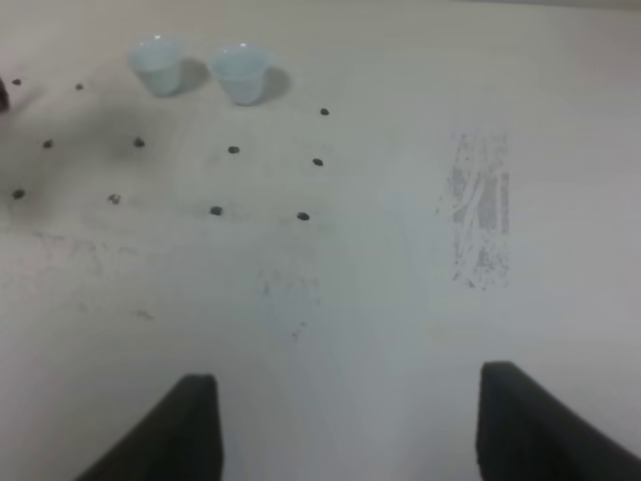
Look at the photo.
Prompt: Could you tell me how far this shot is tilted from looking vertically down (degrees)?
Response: Approx. 40°

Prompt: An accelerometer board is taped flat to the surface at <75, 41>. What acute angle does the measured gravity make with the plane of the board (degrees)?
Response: Approx. 90°

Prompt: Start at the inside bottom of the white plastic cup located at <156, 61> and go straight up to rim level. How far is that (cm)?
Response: Approx. 4 cm

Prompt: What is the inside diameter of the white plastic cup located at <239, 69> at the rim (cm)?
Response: Approx. 5 cm

